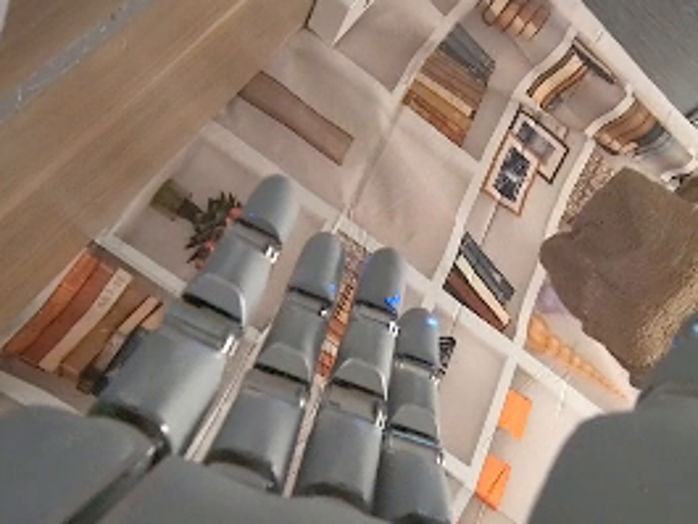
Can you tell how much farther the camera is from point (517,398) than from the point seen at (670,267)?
21.0 in.
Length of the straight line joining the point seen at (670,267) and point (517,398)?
22.4 in.
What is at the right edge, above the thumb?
A fuzzy brown object
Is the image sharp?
No, it's somewhat soft and blurry
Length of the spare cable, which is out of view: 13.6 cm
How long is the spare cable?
13.6 cm
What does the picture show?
A grey robotic hand reaches over a cloth printed with bookshelves, with a fuzzy brown object at the right and a wooden surface at the upper left.
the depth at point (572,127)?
39.1 in.
